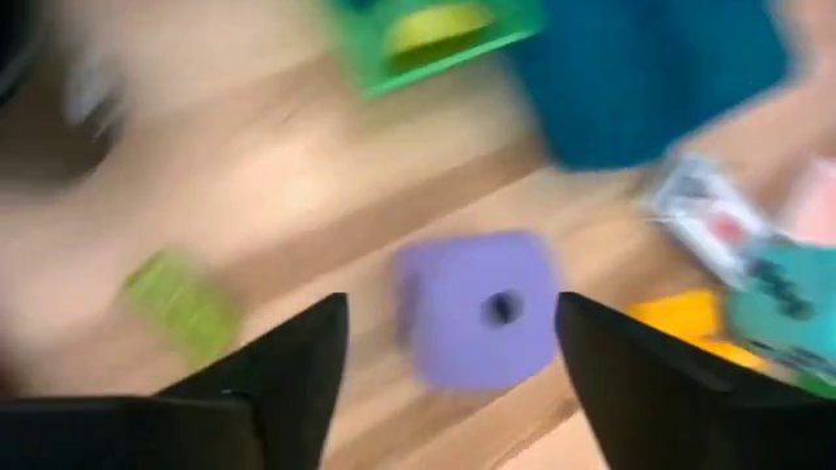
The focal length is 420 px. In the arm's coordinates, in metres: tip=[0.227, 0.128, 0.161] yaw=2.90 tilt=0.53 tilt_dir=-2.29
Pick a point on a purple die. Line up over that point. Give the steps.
Purple die: at (477, 293)
Spot straight below the gripper: (370, 298)
Gap right in the picture ≈ 0.042 m
Gap up in the picture ≈ 0.003 m
Picture right, in the arm's axes = (cos(yaw), sin(yaw)) = (cos(2.90), sin(2.90)) = (-0.971, 0.239)
Picture up, in the arm's axes = (-sin(yaw), cos(yaw)) = (-0.239, -0.971)
Move = gap right * picture right + gap up * picture up = 0.042 * (-0.971, 0.239) + 0.003 * (-0.239, -0.971) = (-0.041, 0.007) m
Target = tip + move = (0.227, 0.128) + (-0.041, 0.007) = (0.186, 0.135) m
Distance to move = sqrt((-0.041)^2 + 0.007^2) = 0.042 m
Lined up already (within 0.02 m)? 0.042 >= 0.02, so no
